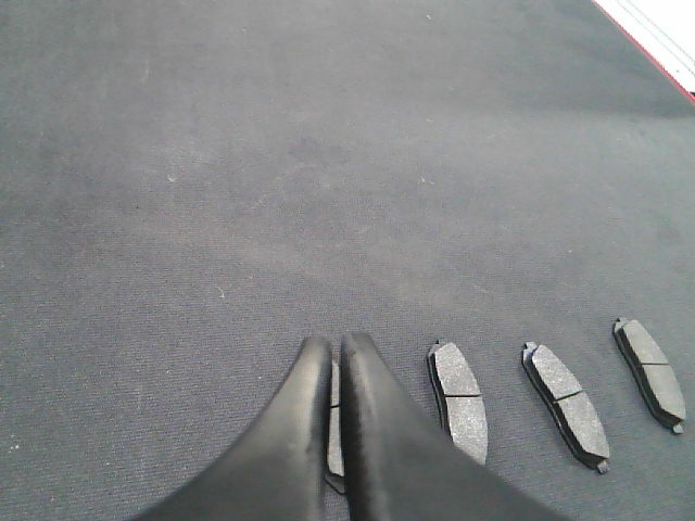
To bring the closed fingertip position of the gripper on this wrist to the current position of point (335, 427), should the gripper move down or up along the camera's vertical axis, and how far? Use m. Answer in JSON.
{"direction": "down", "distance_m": 0.102}

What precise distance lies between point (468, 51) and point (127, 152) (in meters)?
0.57

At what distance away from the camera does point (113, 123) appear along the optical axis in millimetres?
544

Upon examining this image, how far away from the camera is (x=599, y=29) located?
103.5cm

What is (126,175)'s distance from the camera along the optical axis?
50.2 cm

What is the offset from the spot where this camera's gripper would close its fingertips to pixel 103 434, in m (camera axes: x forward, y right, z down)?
(0.232, -0.151, 0.097)

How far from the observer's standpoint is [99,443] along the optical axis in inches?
13.72

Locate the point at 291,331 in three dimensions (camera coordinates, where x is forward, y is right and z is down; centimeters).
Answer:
(43.6, -3.5, 7.5)

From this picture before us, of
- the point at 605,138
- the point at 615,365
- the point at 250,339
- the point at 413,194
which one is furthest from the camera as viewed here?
the point at 605,138

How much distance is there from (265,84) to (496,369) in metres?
0.42

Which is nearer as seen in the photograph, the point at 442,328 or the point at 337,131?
the point at 442,328

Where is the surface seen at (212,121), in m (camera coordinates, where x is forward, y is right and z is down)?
(0.583, -0.134, -0.130)

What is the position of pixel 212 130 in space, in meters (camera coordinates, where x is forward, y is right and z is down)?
(0.573, -0.131, -0.117)

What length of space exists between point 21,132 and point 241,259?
0.25 metres

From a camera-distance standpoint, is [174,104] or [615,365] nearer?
[615,365]

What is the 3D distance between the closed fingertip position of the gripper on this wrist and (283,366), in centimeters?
30.5

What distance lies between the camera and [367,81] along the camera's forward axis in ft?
2.34

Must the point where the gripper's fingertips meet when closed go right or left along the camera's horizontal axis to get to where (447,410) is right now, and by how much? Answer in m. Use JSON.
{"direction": "right", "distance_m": 0.086}

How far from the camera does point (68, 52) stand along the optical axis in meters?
0.60

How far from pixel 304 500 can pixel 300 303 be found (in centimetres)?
39.7

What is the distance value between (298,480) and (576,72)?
0.97 m

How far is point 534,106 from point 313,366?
77.3 centimetres

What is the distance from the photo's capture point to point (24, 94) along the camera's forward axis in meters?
0.54

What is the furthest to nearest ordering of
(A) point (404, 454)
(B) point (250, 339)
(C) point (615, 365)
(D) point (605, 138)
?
1. (D) point (605, 138)
2. (C) point (615, 365)
3. (B) point (250, 339)
4. (A) point (404, 454)

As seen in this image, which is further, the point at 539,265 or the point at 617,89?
the point at 617,89

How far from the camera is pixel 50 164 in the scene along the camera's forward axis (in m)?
0.49

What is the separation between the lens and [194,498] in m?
0.06
